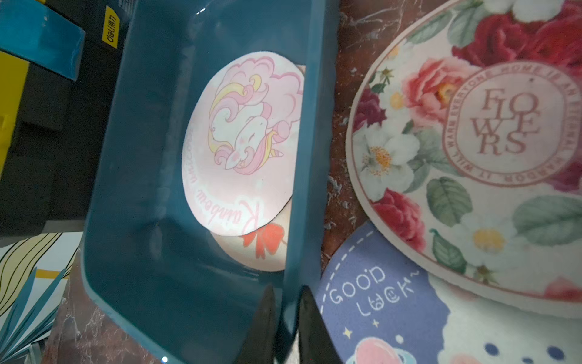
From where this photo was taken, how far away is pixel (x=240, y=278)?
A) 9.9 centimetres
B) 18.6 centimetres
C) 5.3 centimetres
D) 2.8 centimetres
B
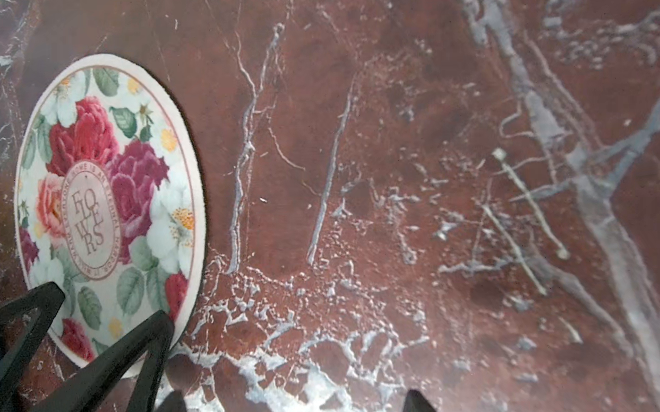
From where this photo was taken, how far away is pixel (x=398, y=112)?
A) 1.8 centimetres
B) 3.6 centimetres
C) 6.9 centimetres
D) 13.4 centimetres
D
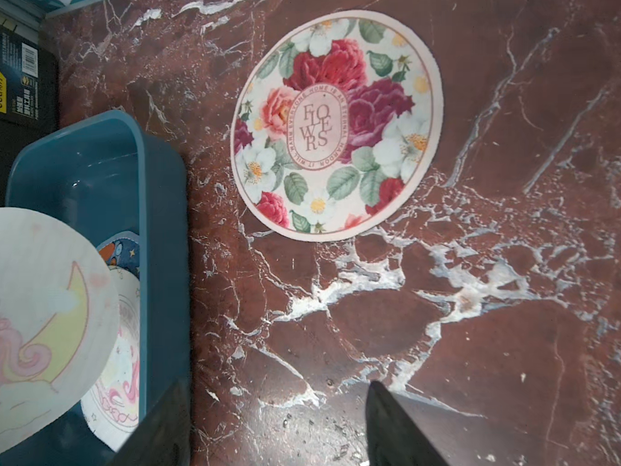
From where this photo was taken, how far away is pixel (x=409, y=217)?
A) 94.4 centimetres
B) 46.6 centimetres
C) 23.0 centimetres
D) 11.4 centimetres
C
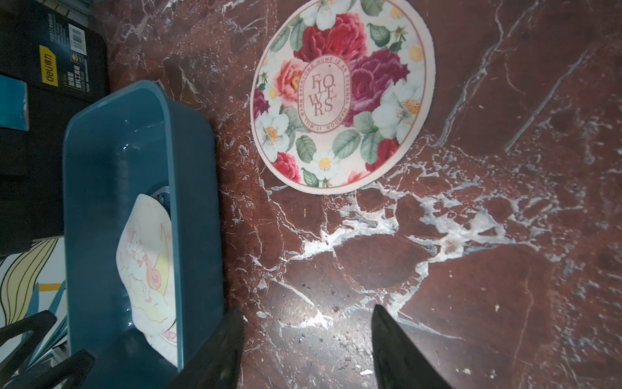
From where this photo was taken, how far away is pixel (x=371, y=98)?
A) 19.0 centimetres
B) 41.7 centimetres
A
